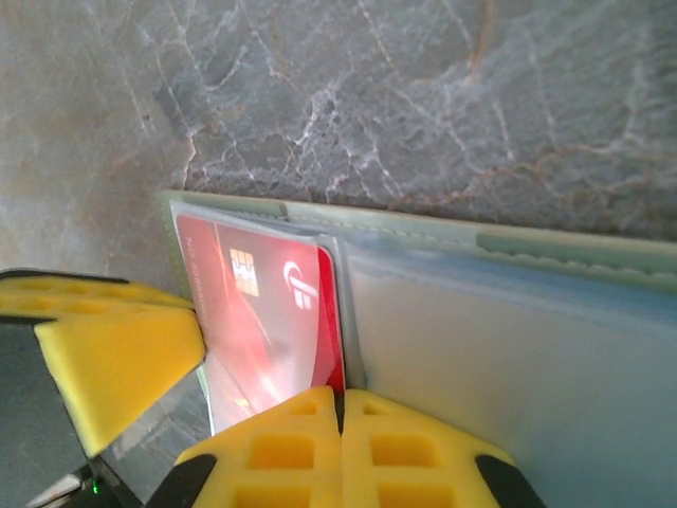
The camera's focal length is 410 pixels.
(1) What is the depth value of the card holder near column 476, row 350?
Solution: 69 mm or so.
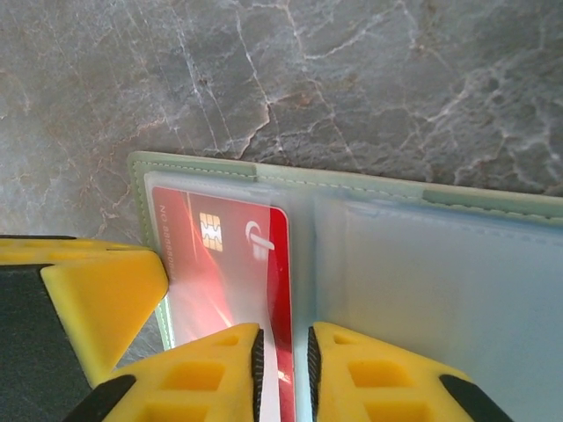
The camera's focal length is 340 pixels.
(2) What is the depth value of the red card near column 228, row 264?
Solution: 102 mm or so.
